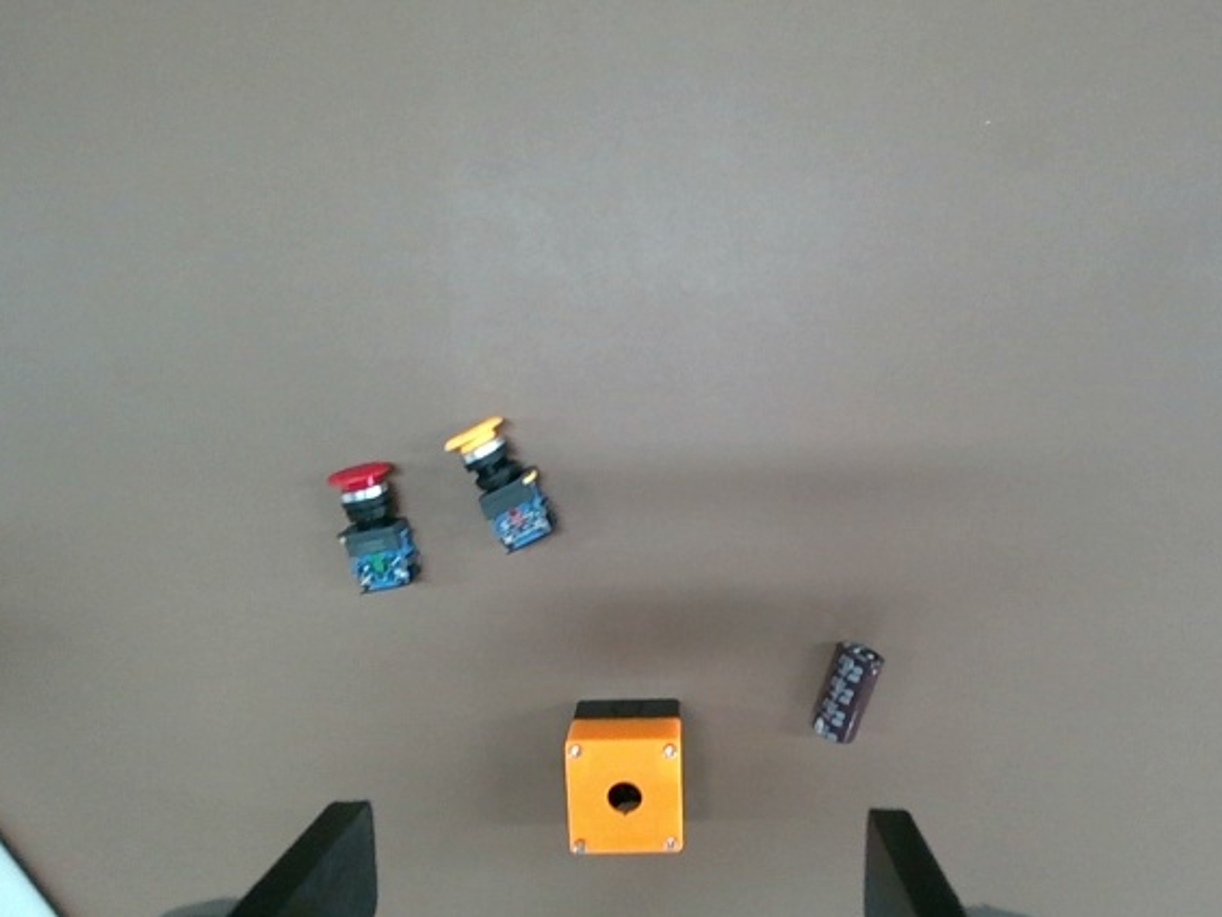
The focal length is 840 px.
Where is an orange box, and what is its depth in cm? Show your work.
Location: (622, 753)
Endpoints: (624, 701), (624, 853)
Size in pixels = 853 − 701 = 152 px
Actual size ≈ 9.6 cm
Distance = focal length × actual size / size in pixels = 840 × 9.6 / 152 = 53.1 cm
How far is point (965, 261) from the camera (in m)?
0.52
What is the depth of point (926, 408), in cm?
53.7
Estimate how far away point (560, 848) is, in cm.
60.0
